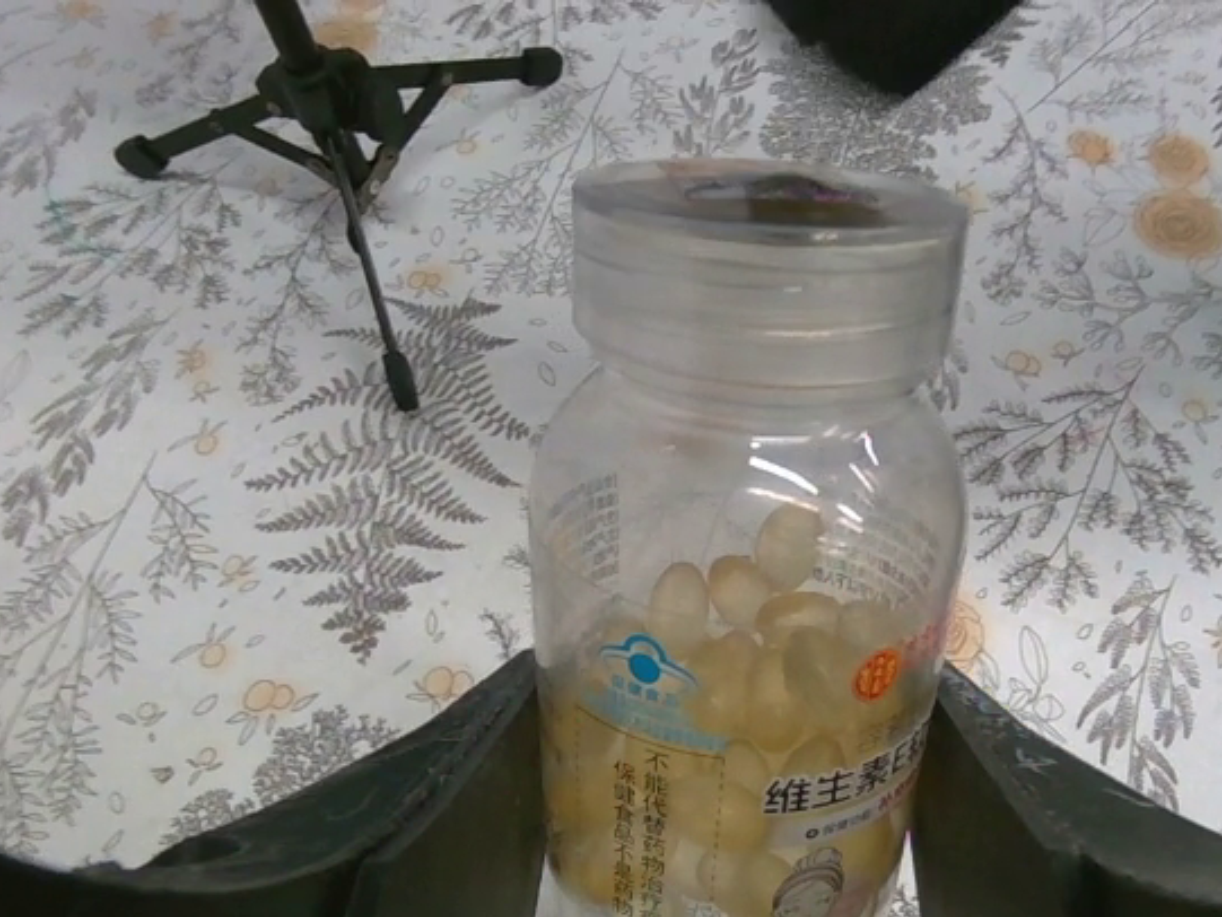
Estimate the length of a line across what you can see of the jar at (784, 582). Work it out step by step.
Actual size ≈ 4.5 cm
Opposite edges: (534, 582), (954, 582)
Apparent size = 954 - 534 = 420 px
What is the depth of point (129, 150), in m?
0.416
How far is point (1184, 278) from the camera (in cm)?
40.2
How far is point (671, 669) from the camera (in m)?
0.098
